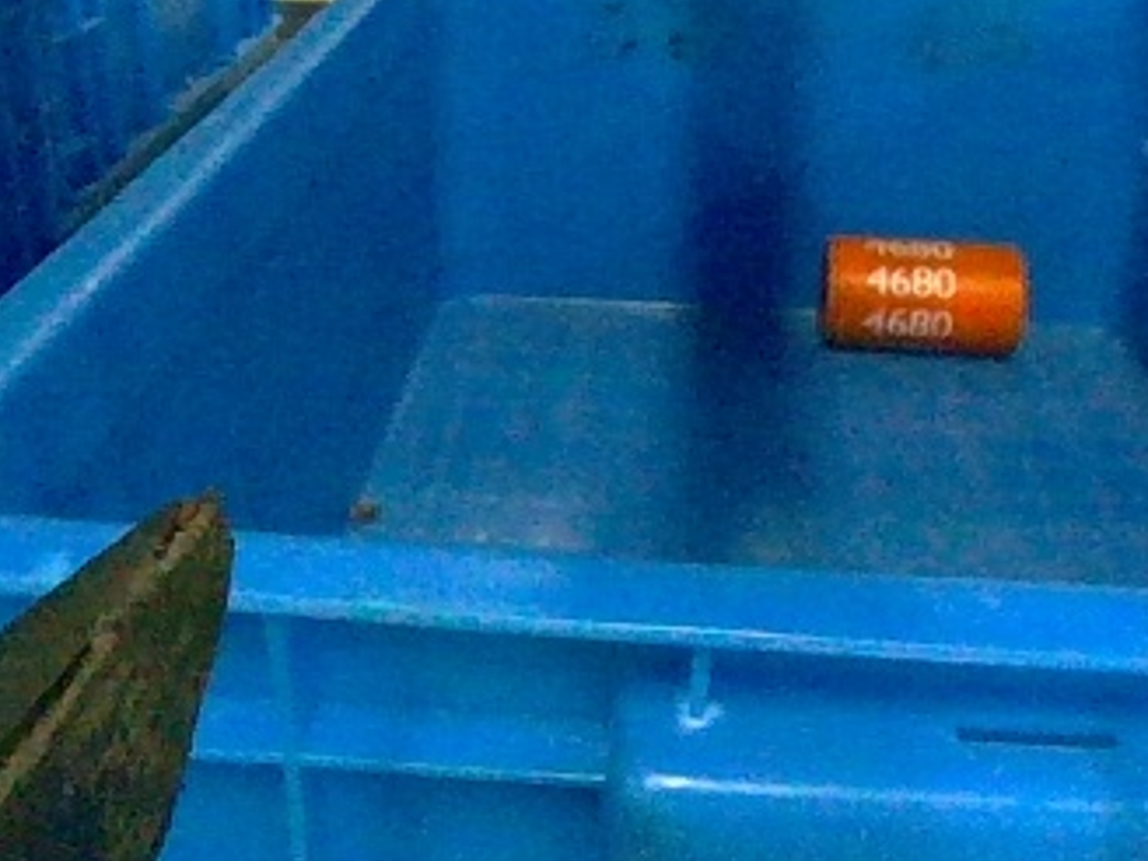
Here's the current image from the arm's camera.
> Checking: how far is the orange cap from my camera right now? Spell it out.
Fifty-six centimetres.
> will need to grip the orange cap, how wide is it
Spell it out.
Four centimetres.
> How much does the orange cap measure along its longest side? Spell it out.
Eight centimetres.
